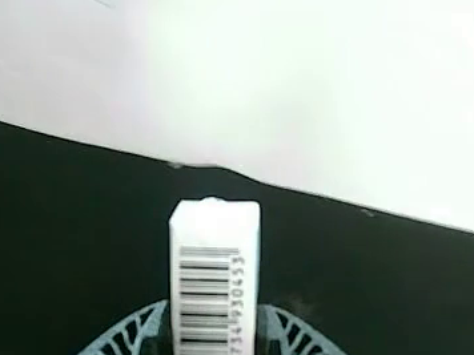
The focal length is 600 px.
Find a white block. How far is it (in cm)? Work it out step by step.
Pixel: (215, 261)
Edge pixels: (173, 353), (253, 353)
Size in the image = 253 − 173 = 80 px
Physical size ≈ 1.6 cm
Distance from the camera = focal length × physical size / size in the image = 600 × 1.6 / 80 = 12.0 cm
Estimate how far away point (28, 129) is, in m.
0.679
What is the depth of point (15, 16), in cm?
55.6
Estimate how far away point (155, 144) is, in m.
0.598
